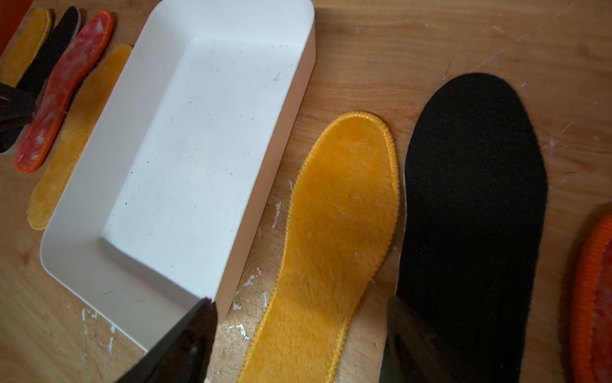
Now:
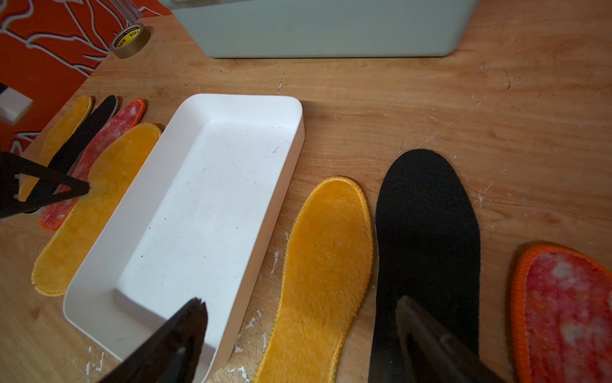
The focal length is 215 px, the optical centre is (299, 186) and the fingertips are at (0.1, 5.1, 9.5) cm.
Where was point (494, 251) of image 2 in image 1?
[560, 212]
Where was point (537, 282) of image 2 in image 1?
out of view
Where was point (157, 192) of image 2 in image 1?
[136, 129]
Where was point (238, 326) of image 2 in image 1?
[235, 282]
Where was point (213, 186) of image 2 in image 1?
[200, 124]
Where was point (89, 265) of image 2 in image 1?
[63, 213]
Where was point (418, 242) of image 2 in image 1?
[460, 198]
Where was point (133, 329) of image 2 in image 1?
[123, 281]
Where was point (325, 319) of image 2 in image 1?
[336, 283]
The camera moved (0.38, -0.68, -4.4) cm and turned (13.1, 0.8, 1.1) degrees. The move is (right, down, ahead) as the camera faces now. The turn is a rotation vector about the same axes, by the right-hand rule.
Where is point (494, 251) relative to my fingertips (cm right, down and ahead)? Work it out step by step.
Match in image 1: (560, 212)
Lens distortion: small
With the camera's turn undone = (560, 212) rotated by (-13.1, -0.8, -1.1) degrees = (567, 258)
Shift in x = 567 - 494 = 73 px
Pixels from centre = 567 - 299 = 268 px
Depth = (focal length * move right - pixels from centre * move ahead) / shift = (215 * 0.38 - 268 * (-4.4)) / 73 = (81.7 - (-1179.2)) / 73 = 1260.9 / 73 = 17.3 cm
Right of the camera ~ 15.8 cm
Down from the camera ~ 4.9 cm
Offset = (right, down, depth) - fingertips = (15.8, 4.9, 17.3) - (0.1, 5.1, 9.5) = (15.7, -0.2, 7.8) cm
Between the fingers? no
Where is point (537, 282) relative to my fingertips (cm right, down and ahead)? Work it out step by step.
Match in image 1: out of view, so can't triangulate
Estimated depth ~ 15.2 cm
Right of the camera ~ 16.9 cm
Down from the camera ~ 6.3 cm
Offset = (right, down, depth) - fingertips = (16.9, 6.3, 15.2) - (0.1, 5.1, 9.5) = (16.8, 1.2, 5.7) cm
Between the fingers? no
